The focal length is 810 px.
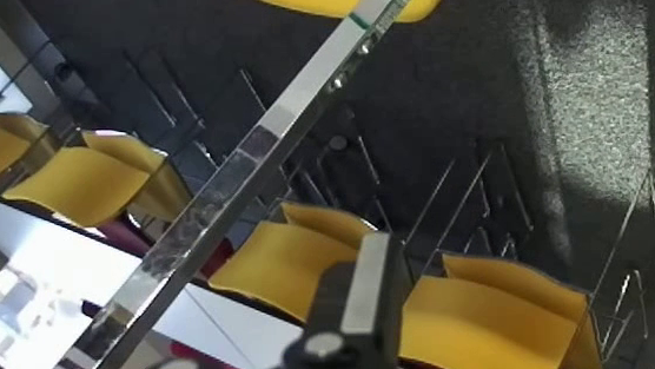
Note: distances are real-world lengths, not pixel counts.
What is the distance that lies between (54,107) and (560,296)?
2897 millimetres

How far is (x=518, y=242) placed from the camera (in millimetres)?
2819

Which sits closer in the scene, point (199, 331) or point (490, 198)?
point (490, 198)

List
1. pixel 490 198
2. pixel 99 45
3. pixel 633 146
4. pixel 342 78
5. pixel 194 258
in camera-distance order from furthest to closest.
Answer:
pixel 99 45, pixel 490 198, pixel 633 146, pixel 342 78, pixel 194 258

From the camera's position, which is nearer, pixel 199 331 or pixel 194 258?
pixel 194 258

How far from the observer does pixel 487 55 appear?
216.0 cm

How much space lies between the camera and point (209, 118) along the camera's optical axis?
3.52 metres

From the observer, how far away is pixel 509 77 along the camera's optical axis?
2.18 m

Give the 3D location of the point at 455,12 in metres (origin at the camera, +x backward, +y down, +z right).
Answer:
(-2.104, -0.458, 0.340)

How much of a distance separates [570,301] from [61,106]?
287.5 centimetres

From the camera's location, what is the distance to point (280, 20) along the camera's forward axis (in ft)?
8.88

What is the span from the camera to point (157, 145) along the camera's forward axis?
4020mm

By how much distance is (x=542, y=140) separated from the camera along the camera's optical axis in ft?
7.56

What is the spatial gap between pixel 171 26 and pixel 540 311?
72.85 inches

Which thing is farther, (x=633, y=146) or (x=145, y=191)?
(x=145, y=191)

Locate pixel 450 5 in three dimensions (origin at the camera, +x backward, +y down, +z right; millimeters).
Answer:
(-2092, -473, 326)

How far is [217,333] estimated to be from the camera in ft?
9.59

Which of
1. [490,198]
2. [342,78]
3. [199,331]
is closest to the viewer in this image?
[342,78]

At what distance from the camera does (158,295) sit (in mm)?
543

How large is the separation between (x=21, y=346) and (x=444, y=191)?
3.03 meters

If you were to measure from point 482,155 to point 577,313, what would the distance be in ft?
2.40

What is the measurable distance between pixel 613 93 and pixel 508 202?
750mm

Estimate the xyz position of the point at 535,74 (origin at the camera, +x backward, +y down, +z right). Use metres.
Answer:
(-2.109, -0.296, 0.560)
